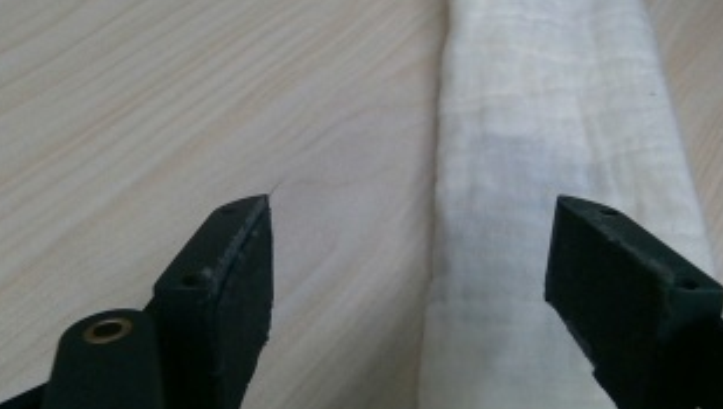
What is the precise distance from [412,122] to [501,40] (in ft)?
0.17

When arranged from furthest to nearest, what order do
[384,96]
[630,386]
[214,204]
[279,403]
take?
1. [384,96]
2. [214,204]
3. [279,403]
4. [630,386]

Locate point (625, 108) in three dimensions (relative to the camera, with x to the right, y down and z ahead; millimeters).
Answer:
(94, -34, 178)

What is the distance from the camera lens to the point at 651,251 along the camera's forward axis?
0.08 metres

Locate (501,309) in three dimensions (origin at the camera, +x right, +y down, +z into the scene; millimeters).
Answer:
(40, 30, 143)

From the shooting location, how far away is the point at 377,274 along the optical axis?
0.480 feet

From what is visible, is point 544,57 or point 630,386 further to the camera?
point 544,57

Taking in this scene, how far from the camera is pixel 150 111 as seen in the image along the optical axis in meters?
0.17

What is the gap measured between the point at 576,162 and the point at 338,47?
93mm

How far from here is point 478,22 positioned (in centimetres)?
19.5

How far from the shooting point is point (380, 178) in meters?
0.16

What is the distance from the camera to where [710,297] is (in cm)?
6.7

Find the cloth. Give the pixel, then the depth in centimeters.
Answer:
[551, 96], 17.9 centimeters

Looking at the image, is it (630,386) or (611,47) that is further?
(611,47)

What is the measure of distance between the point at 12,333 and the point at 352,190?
3.97 inches

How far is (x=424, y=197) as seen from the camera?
6.25 inches

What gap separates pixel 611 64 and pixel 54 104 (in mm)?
198

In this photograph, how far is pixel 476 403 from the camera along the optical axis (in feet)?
0.43
